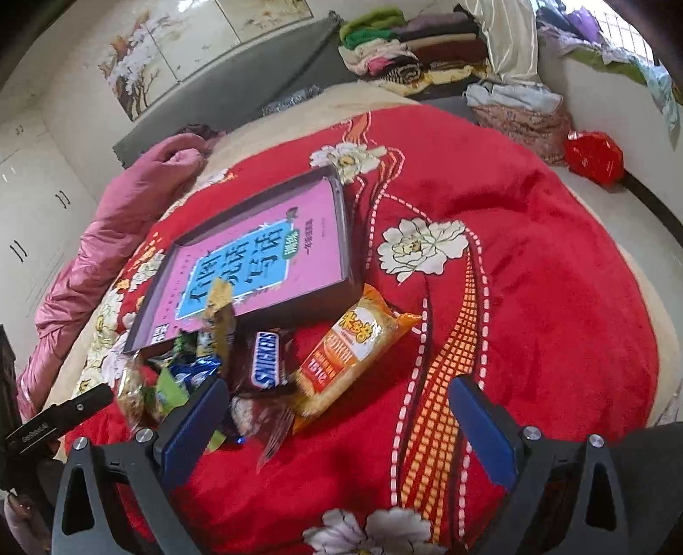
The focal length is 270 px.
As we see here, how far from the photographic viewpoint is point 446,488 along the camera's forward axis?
4.14 inches

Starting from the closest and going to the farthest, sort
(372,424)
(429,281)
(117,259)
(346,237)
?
(372,424) < (429,281) < (346,237) < (117,259)

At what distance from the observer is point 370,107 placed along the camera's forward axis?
67.7 cm

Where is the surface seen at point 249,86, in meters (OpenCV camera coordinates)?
(-0.677, -1.445, 1.536)

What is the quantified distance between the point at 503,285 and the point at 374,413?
129 millimetres

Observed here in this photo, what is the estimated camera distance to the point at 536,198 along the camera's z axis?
0.216 metres

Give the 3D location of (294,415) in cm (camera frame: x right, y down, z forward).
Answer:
(-2.7, 7.9, 13.7)

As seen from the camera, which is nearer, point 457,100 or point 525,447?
point 525,447

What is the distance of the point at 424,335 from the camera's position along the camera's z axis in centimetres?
16.7

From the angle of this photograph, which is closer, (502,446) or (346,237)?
(502,446)

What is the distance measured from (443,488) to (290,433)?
100 millimetres

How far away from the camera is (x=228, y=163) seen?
80.9 cm

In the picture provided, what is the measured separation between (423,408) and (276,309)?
12.3 centimetres

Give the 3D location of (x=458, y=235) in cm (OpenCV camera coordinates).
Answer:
(9.9, -3.7, 21.0)

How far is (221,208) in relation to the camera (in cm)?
47.3

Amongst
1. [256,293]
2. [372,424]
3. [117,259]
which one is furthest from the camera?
[117,259]

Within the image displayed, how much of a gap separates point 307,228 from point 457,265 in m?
0.172

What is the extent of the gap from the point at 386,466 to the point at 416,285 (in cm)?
12.3

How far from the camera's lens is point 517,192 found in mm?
227

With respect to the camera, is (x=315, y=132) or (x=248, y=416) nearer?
(x=248, y=416)

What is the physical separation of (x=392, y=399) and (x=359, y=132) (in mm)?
522

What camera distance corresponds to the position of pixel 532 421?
109 millimetres

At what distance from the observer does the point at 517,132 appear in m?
0.942
